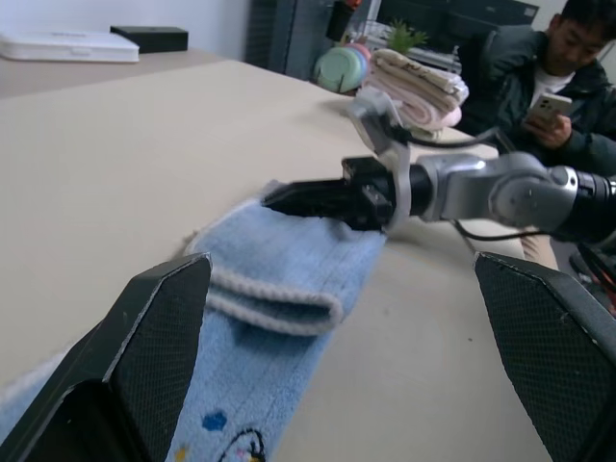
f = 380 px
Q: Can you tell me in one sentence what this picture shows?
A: A robot arm reaches over a blue cloth on a pale tabletop, with a stack of folded cloths and a person looking at a phone in the background.
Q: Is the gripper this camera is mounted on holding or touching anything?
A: It doesn't appear to be gripping anything; its dark jaws are open above the table and the blue cloth.
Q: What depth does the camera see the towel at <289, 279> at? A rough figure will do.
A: approximately 22 centimetres
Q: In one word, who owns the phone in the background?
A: Unknown
